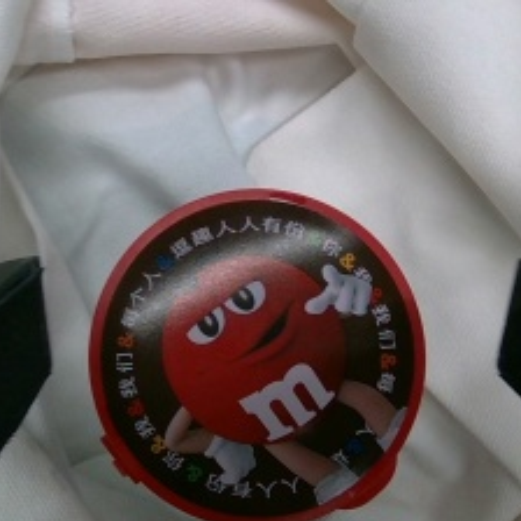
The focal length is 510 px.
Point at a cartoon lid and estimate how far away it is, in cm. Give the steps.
Location: (257, 333)
Opposite edges: (91, 358), (422, 358)
Size in the image = 422 − 91 = 331 px
Physical size ≈ 6.2 cm
Depth = focal length × physical size ÷ size in the image = 510 × 6.2 ÷ 331 = 9.6 cm
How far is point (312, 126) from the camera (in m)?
0.178
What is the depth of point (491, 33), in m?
0.147
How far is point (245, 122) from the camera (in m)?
0.181
